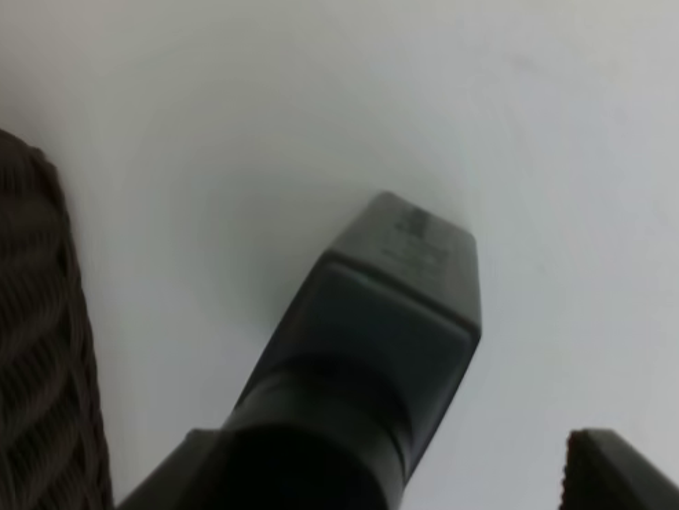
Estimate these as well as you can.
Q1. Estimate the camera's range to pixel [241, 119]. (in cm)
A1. 24.2 cm

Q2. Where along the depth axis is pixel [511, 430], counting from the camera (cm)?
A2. 24.9 cm

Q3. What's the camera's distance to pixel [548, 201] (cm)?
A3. 23.4 cm

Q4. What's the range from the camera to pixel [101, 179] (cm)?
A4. 25.1 cm

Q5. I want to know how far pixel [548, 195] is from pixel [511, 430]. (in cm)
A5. 7.1 cm

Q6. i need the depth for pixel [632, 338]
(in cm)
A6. 23.8 cm

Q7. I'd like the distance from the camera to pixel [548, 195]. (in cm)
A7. 23.4 cm

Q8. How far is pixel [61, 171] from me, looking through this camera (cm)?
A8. 25.2 cm

